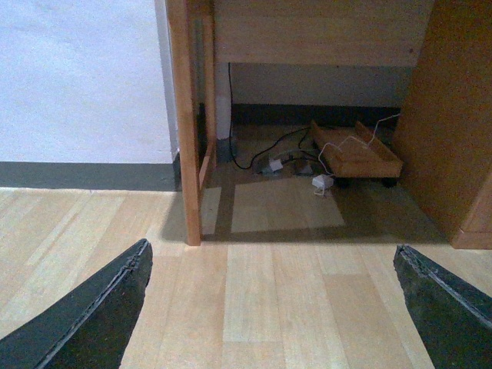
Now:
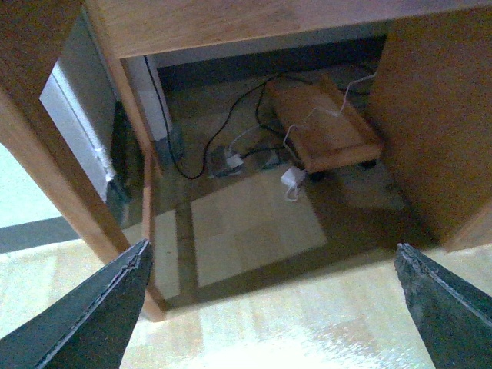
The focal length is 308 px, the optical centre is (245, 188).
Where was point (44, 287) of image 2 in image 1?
hidden
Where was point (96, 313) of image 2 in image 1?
on the gripper
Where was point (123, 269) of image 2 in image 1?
on the gripper
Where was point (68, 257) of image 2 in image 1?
hidden
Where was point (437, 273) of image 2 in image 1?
on the gripper
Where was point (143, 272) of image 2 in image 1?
on the gripper
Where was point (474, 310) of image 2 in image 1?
on the gripper
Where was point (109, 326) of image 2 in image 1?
on the gripper
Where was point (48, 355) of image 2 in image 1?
on the gripper
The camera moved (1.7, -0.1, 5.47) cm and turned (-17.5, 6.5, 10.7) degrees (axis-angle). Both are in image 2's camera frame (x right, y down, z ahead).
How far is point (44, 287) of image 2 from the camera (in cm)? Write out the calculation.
Match in image 1: hidden, so can't triangulate
Estimated depth ≈ 80.1 cm
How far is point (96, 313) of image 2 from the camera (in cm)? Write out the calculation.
Match in image 1: it moves with the camera, so can't triangulate
Estimated depth ≈ 7.0 cm
